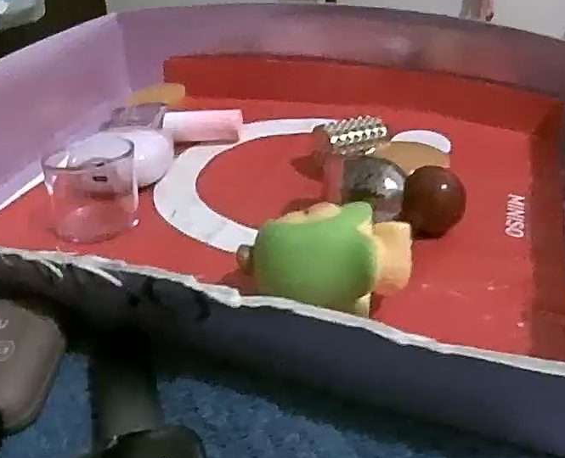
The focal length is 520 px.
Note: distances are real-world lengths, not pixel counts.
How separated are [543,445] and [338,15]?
257 millimetres

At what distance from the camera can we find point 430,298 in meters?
0.172

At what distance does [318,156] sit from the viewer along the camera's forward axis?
10.52 inches

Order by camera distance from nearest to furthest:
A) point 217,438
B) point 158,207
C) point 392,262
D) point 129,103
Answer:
point 217,438
point 392,262
point 158,207
point 129,103

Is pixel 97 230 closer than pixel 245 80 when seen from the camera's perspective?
Yes

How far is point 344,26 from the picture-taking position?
29.7cm

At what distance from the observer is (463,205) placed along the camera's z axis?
0.195 metres

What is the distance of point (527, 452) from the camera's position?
12.2 cm

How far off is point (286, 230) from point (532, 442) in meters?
0.090

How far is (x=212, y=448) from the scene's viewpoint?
12.6 centimetres

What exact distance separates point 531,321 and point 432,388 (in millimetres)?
64

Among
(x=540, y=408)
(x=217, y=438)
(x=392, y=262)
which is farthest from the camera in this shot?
(x=392, y=262)

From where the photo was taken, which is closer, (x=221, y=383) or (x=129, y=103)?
(x=221, y=383)

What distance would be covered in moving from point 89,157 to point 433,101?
0.629ft

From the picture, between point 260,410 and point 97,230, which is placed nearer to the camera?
point 260,410

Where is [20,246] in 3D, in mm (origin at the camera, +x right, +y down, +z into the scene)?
(-114, 3, 210)

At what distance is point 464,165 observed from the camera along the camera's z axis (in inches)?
9.94

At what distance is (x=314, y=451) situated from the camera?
0.125 metres

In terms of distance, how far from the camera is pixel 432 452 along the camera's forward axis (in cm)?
12.4

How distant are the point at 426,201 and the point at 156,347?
0.366 ft

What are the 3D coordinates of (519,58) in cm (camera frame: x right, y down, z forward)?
(13.4, -10.3, 26.5)

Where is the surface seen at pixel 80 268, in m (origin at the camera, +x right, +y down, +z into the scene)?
(-0.054, 0.009, 0.132)
